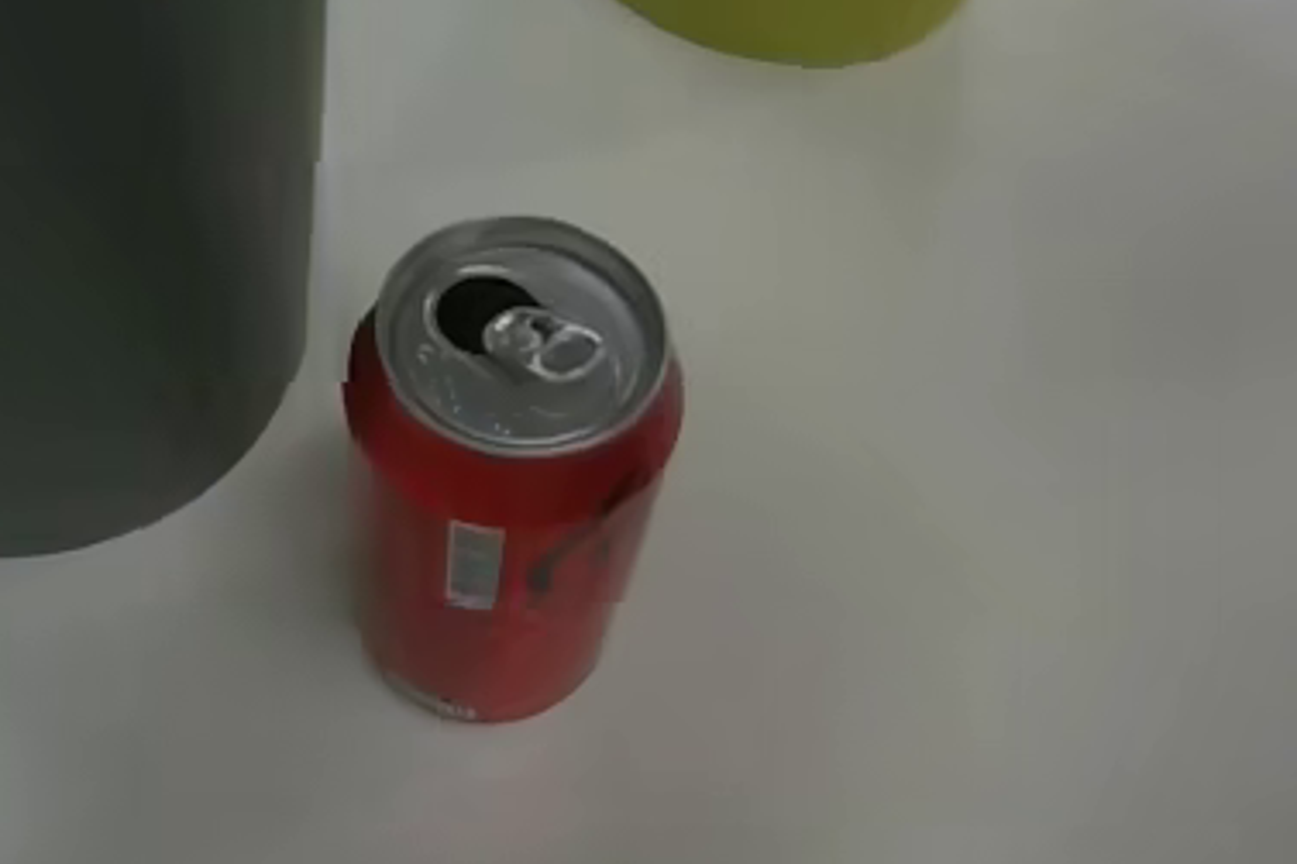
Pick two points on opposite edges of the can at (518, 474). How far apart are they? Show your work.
Real size ≈ 6.0 cm
Endpoints: (350, 418), (647, 517)
Apparent size = √((647 - 350)² + (517 - 418)²) = 313 px
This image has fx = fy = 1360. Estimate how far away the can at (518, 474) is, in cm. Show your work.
Depth = focal length × real size / apparent size = 1360 × 6.0 / 313 = 26.1 cm
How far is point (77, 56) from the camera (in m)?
0.212
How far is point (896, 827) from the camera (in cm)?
33.9
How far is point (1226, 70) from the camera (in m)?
0.485
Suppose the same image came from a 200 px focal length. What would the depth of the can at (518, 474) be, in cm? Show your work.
Depth = focal length × real size / apparent size = 200 × 6.0 / 313 = 3.8 cm
